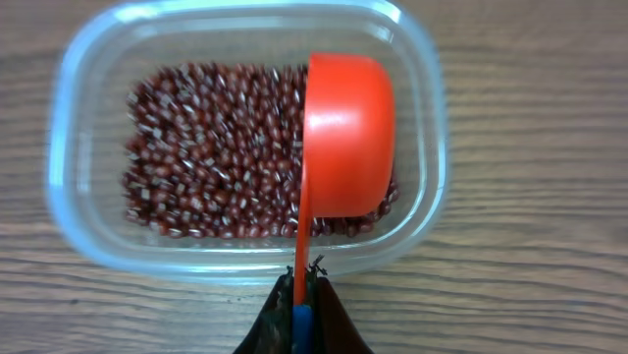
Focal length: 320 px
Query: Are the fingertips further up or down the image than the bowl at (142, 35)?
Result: Down.
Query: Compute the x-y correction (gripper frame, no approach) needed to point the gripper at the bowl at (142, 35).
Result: Left 11.4 cm, then up 6.8 cm.
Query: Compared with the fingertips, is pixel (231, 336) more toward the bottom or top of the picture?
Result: Bottom.
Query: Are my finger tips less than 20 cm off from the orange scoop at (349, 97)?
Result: Yes.
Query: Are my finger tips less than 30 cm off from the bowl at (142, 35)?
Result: Yes.
